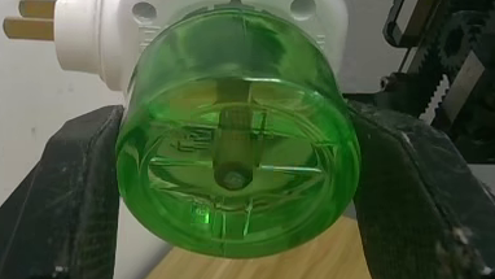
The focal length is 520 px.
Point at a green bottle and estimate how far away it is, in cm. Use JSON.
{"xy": [237, 152], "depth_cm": 8.3}
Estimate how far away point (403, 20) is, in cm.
13.3
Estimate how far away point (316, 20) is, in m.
0.103
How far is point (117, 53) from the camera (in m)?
0.111
